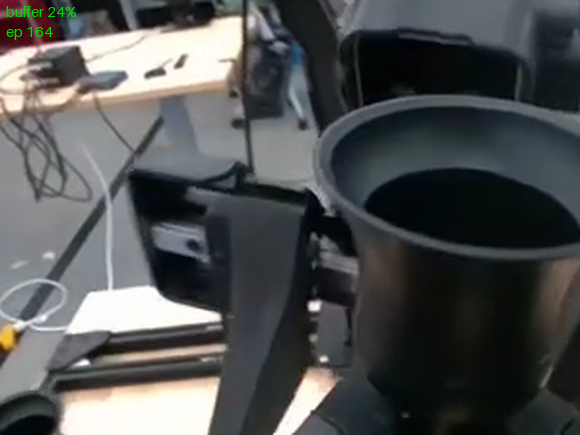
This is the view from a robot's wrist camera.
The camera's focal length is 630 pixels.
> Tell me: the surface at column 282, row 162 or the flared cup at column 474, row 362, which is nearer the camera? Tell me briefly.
The flared cup at column 474, row 362, by the look of it.
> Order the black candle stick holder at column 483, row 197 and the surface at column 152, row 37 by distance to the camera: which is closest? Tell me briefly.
The black candle stick holder at column 483, row 197 is closer.
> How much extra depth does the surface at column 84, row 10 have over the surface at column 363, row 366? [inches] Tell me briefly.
Close to 189.4 in.
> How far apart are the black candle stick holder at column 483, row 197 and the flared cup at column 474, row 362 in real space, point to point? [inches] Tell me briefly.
Somewhere around 1.1 in.
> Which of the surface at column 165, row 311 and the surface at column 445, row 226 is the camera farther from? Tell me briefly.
The surface at column 165, row 311 lies farther out.
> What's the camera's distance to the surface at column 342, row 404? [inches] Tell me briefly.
The camera is 3.0 in from the surface at column 342, row 404.
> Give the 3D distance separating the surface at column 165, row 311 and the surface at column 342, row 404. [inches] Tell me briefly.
It comes to 30.2 in.
